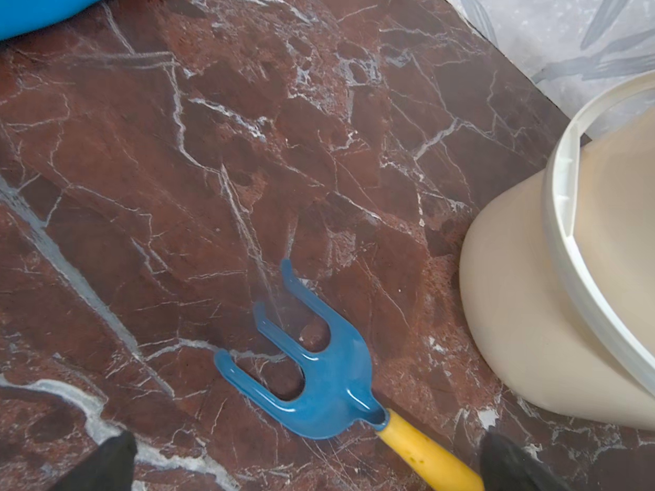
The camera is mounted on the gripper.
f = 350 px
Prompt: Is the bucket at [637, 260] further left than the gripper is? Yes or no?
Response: no

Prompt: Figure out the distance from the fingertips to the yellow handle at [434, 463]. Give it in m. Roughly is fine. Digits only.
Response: 0.17

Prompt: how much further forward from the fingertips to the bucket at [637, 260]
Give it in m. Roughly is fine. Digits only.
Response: 0.09

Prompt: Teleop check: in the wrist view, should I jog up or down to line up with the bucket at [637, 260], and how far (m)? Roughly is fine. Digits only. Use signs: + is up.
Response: 0.01

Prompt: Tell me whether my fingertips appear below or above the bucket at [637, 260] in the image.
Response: below

